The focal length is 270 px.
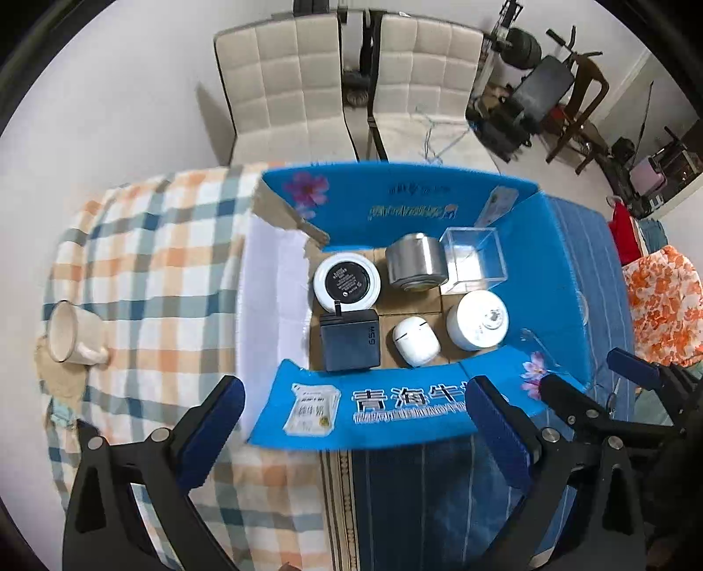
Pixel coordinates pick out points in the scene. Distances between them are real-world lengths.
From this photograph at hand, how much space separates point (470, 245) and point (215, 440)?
12.63 inches

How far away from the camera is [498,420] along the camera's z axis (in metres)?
0.078

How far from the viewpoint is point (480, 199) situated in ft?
0.834

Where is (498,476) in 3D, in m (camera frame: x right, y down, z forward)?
(0.181, 0.221, 0.242)

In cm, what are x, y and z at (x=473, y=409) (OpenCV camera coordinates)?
(5.3, 4.9, 10.2)

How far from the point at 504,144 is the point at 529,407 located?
169.2 centimetres

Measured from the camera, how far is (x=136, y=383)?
246mm

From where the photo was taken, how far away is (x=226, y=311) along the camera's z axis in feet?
0.912

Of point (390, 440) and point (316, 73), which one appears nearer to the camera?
point (390, 440)

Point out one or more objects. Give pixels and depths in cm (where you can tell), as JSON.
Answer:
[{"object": "plaid tablecloth", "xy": [145, 272], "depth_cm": 28.3}, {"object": "cream enamel mug", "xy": [70, 335]}, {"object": "wooden chair", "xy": [585, 101]}]

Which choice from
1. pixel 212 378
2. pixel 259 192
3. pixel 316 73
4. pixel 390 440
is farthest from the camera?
pixel 316 73

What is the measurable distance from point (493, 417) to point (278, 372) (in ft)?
0.644

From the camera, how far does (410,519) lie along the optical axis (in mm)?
224

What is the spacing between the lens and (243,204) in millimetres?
318

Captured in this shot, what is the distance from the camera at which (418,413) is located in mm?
195

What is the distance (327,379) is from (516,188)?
284 mm

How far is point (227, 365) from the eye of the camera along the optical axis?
0.261m
